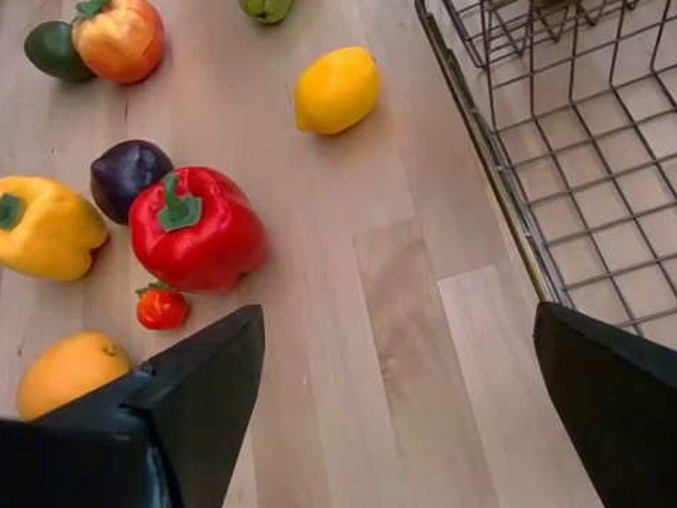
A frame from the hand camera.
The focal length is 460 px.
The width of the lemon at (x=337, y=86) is 5.9 centimeters.
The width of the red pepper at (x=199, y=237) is 7.6 centimeters.
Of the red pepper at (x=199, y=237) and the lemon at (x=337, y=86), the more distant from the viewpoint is the lemon.
